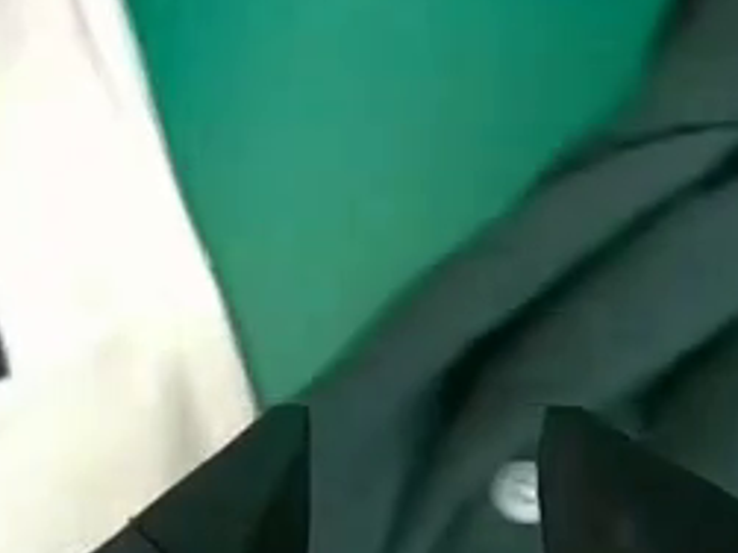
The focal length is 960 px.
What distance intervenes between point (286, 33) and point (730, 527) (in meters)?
0.207

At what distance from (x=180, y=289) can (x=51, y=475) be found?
53 millimetres

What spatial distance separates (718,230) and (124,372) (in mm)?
139

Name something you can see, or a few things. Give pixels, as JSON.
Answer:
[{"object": "small pale button", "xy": [513, 495]}]

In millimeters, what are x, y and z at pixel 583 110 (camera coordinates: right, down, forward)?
(55, -43, 251)

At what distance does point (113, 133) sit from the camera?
0.244 meters

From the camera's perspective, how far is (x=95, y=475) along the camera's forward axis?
0.212 m

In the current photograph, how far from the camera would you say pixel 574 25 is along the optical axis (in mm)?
260

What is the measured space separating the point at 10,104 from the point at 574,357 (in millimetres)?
157

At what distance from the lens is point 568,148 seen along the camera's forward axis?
246 mm

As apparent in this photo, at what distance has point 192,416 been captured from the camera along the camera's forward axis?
0.218 meters

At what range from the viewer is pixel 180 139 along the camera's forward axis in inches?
9.64

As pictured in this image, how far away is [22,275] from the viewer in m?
0.229

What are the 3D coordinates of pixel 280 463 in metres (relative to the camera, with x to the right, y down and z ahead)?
(-0.008, 0.017, 0.087)

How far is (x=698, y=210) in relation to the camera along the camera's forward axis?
0.717 feet
